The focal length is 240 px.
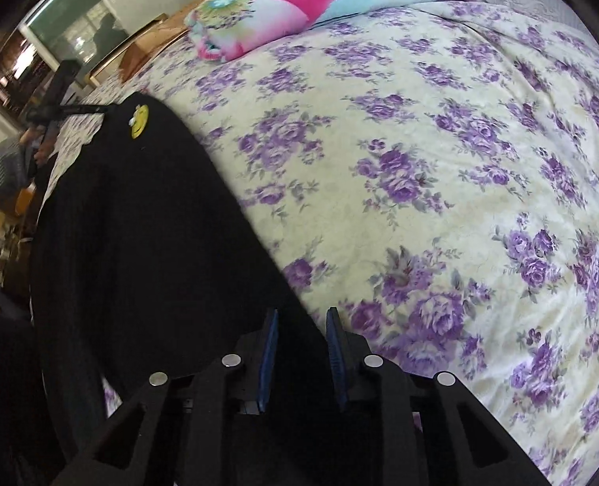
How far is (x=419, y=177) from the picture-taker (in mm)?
138

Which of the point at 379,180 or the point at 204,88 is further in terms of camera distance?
the point at 204,88

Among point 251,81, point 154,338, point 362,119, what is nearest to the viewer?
point 154,338

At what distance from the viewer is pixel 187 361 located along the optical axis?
0.13 metres

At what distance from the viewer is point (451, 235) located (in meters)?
0.12

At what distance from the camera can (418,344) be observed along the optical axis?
104 millimetres

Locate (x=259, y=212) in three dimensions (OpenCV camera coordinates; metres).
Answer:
(-0.026, -0.020, 0.157)

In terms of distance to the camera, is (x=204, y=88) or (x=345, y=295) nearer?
(x=345, y=295)

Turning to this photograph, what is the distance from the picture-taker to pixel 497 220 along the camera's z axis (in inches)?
4.52

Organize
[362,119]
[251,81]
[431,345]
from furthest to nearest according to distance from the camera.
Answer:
[251,81], [362,119], [431,345]

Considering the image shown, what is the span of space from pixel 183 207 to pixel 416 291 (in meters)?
0.16

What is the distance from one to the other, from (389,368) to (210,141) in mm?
220

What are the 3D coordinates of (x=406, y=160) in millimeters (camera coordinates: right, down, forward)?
(72, -56, 145)

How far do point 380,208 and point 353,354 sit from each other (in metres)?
0.09

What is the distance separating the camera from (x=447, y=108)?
0.16 m

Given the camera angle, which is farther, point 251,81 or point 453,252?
point 251,81

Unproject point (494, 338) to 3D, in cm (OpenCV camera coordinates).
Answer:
(10.6, 5.1, 9.2)

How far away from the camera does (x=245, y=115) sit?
0.20 meters

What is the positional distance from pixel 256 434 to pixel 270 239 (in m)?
0.12

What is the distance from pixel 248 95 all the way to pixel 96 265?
0.722 ft

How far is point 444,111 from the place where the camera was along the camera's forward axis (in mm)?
157

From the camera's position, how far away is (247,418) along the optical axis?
0.10 metres

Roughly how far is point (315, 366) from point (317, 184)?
0.355ft
